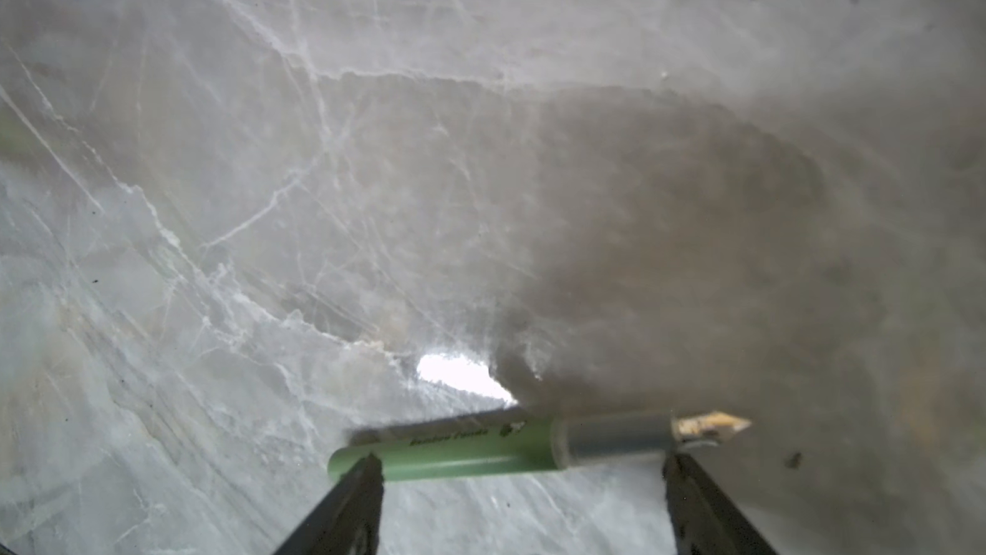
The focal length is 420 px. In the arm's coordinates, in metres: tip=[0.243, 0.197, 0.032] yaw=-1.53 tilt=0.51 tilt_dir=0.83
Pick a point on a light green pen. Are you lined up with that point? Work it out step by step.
Light green pen: at (479, 452)
Going straight down, the gripper lands at: (537, 442)
Gap right in the image ≈ -0.016 m
Gap up in the image ≈ -0.006 m
Image right, in the arm's axes = (cos(yaw), sin(yaw)) = (cos(-1.53), sin(-1.53)) = (0.041, -0.999)
Image up, in the arm's axes = (-sin(yaw), cos(yaw)) = (0.999, 0.041)
Move = gap right * image right + gap up * image up = -0.016 * (0.041, -0.999) + (-0.006) * (0.999, 0.041) = (-0.007, 0.016) m
Target = tip + move = (0.243, 0.197) + (-0.007, 0.016) = (0.236, 0.213) m
Distance to move = sqrt((-0.007)^2 + 0.016^2) = 0.017 m
Lined up (within 0.02 m)? 0.017 < 0.02, so yes
